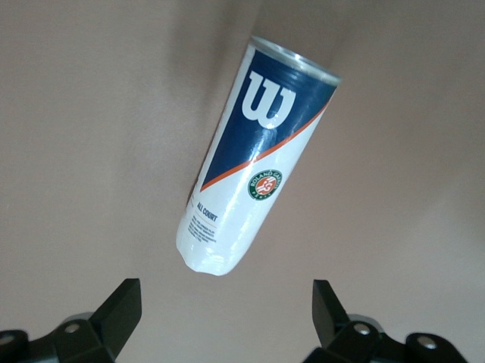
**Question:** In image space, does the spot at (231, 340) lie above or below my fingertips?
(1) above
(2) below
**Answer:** 2

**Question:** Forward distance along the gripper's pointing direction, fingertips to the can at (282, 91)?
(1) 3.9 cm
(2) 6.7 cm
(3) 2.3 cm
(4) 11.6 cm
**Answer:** 1

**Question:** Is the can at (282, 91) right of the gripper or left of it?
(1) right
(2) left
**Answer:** 1

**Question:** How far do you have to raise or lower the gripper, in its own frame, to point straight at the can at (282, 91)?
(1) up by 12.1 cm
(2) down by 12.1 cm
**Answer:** 1

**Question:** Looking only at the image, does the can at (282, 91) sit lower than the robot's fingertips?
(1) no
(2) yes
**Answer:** 1

